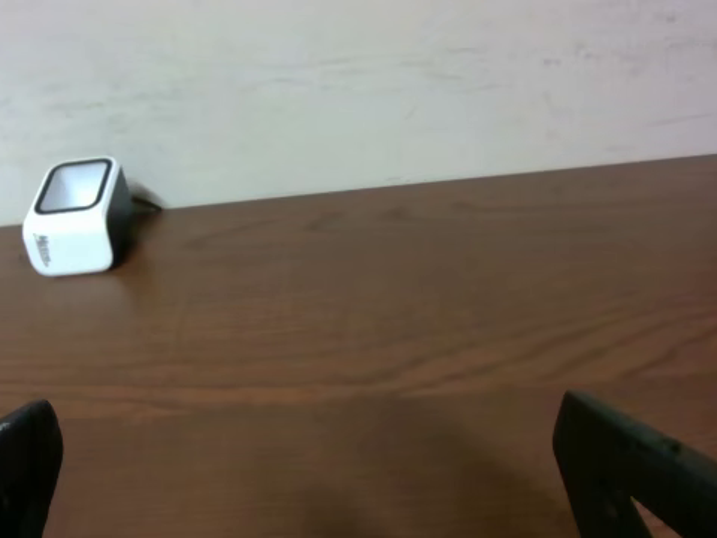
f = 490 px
Is the white boxy plastic scanner at (76, 224) more than 6 centimetres in width? yes
I want to know how far the white boxy plastic scanner at (76, 224) is from the camera. 46.7 centimetres
